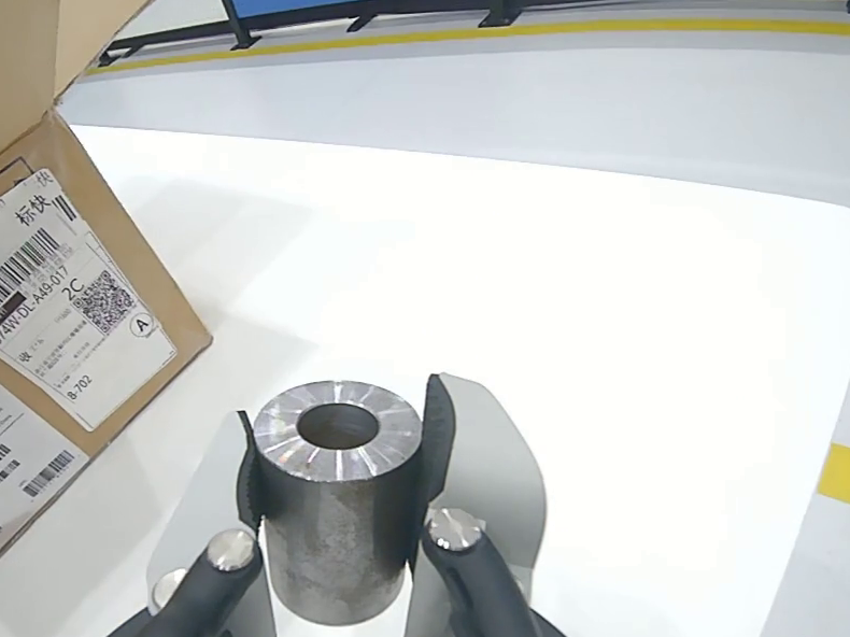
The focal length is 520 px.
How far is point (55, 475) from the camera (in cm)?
30.9
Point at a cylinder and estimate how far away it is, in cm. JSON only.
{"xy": [343, 482], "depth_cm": 10.1}
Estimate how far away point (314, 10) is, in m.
2.556
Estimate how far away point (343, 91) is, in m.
2.076
